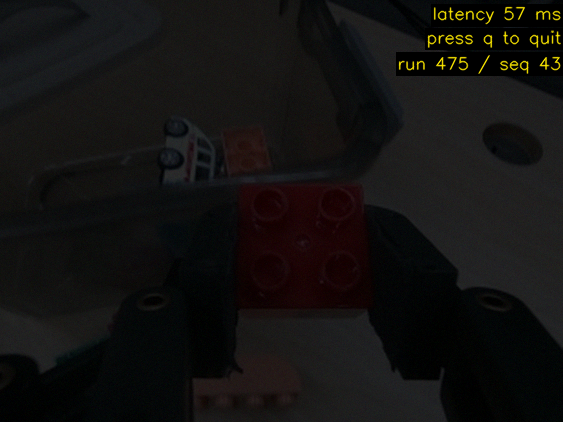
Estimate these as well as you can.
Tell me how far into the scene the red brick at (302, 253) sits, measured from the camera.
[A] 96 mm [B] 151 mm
A
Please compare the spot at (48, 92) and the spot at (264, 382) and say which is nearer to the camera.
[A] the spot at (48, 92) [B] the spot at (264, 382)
B
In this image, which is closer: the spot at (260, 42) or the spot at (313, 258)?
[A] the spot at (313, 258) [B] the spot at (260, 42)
A
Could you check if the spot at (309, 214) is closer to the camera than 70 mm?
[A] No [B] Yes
A
